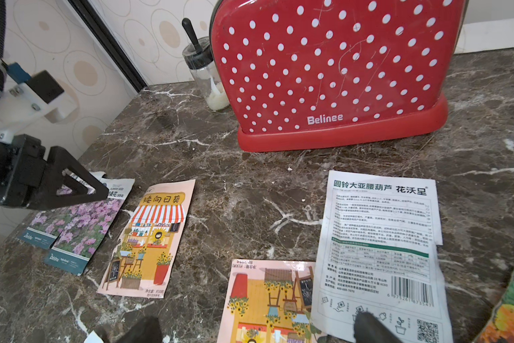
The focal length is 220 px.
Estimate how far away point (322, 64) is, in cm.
23.2
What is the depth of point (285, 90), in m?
0.264
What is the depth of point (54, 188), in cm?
23.7
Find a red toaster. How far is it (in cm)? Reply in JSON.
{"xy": [332, 71], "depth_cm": 23.6}
